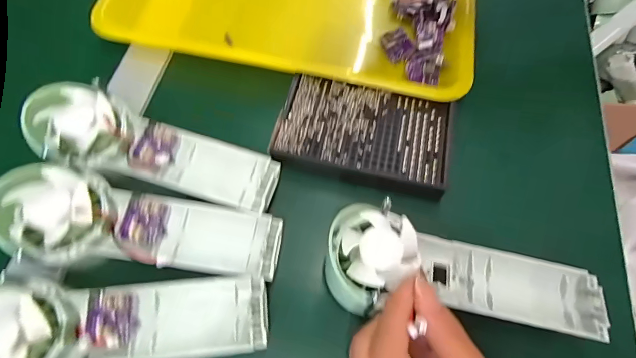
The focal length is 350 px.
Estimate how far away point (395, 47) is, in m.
0.326
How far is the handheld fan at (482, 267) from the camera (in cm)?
22.8
